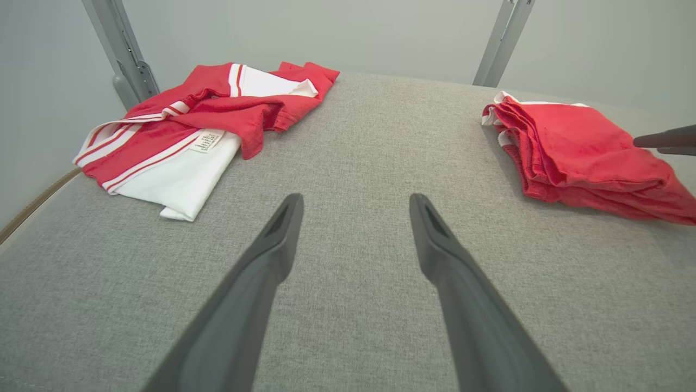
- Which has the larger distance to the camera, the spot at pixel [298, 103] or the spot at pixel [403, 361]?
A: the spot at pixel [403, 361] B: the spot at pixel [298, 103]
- B
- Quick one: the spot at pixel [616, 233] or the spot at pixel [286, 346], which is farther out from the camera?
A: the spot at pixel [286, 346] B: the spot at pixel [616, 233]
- B
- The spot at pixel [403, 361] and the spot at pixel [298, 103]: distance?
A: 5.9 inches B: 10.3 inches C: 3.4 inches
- B
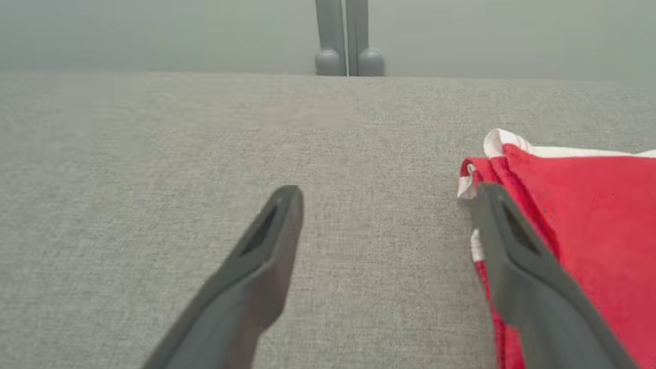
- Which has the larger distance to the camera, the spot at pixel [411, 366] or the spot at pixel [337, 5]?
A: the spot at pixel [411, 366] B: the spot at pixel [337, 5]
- B
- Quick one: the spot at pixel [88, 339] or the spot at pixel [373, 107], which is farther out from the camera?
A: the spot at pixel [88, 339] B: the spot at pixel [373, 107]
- B
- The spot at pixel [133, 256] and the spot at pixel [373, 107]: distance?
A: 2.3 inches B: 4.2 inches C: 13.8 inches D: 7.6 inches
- D
